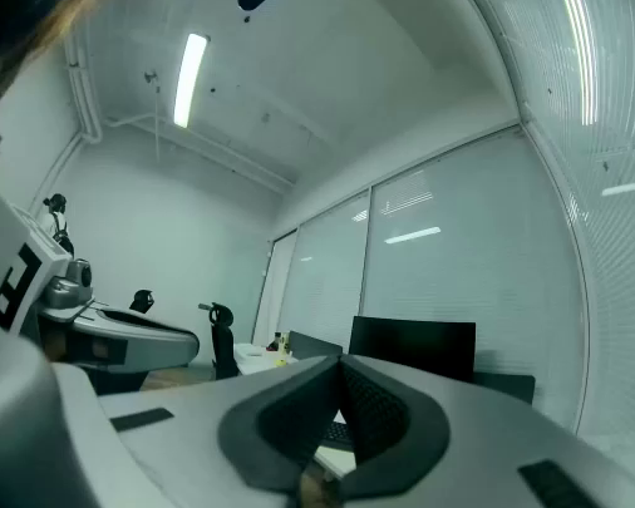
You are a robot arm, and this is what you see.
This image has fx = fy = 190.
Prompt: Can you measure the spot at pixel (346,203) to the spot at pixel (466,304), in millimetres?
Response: 1442 millimetres

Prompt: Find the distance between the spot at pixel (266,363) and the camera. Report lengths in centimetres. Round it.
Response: 134 centimetres

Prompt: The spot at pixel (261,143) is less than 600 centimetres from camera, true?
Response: Yes

